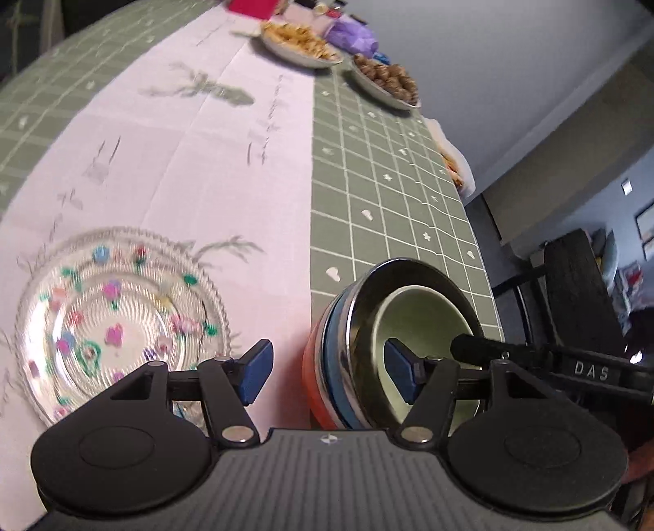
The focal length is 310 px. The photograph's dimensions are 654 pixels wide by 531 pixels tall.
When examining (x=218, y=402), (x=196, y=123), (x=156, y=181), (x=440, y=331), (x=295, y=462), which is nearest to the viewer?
(x=295, y=462)

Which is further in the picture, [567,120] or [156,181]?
[567,120]

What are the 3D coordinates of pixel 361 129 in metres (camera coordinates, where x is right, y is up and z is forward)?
(0.057, 0.244, 0.478)

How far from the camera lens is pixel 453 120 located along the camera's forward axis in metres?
1.16

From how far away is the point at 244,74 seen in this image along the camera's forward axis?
15.87 inches

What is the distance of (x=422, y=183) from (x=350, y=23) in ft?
1.97

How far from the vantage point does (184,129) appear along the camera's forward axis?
0.949 ft

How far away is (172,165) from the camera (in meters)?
0.26

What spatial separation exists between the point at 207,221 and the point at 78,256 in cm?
12.0

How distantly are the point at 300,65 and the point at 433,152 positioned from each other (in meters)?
0.33

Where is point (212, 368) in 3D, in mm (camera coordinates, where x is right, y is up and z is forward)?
(-38, -32, 93)

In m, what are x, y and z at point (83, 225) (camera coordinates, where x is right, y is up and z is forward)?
(-0.202, 0.039, 0.190)

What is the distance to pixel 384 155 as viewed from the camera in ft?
1.54

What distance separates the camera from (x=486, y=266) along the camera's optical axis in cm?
204.8

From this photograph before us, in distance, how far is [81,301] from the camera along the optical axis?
153 millimetres

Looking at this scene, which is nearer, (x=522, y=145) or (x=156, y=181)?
(x=156, y=181)

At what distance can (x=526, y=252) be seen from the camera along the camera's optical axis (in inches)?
91.39

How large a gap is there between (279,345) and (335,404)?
91mm

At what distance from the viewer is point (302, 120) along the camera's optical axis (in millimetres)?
404

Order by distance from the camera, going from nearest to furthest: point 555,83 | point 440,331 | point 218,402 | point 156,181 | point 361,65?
point 218,402, point 440,331, point 156,181, point 361,65, point 555,83

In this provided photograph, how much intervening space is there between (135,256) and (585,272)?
1048 millimetres

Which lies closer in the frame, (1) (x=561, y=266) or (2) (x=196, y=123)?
(2) (x=196, y=123)

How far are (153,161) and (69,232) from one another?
111 mm
